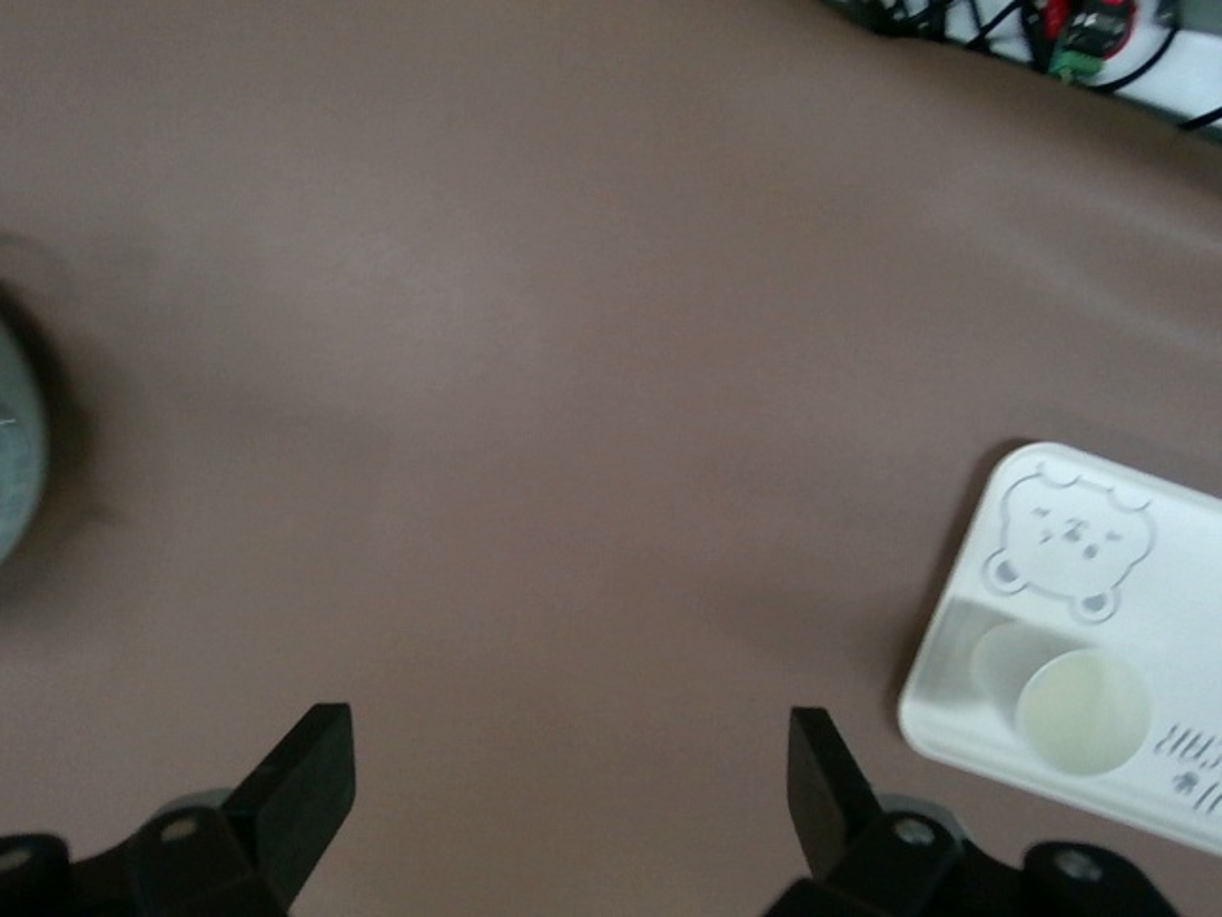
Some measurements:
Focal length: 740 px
(1) width of the cup @ 1079,709 in m? Just the number.
Solution: 0.066
(2) Which has the larger distance to the camera, the tray @ 1146,526 or the cup @ 1079,709?
Solution: tray
(3) Measure the straight-line distance from the cup @ 1079,709 to the tray @ 1146,526. Report lengths in m. Just the number.
Solution: 0.151
